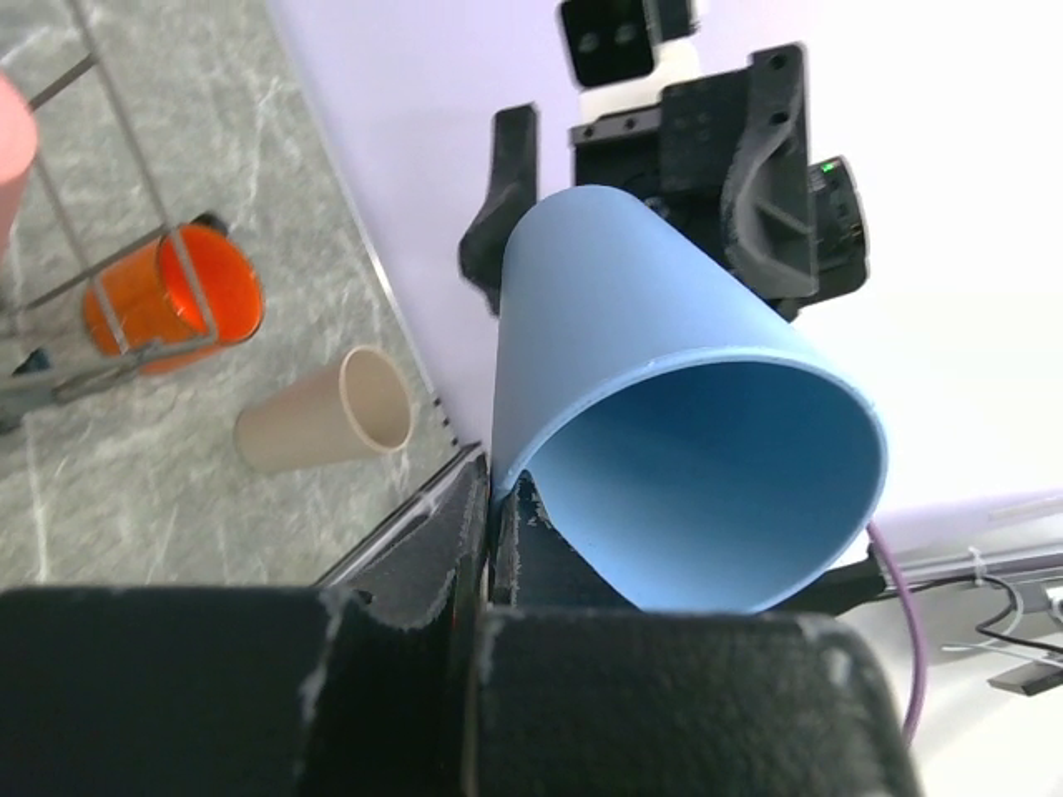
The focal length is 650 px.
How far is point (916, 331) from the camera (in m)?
0.728
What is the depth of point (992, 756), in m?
0.864
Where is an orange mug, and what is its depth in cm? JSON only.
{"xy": [145, 286], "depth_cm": 41.5}
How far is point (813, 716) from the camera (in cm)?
3.0
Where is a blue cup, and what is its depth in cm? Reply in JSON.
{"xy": [700, 455], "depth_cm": 19.0}
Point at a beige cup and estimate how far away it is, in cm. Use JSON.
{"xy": [296, 430], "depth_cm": 50.3}
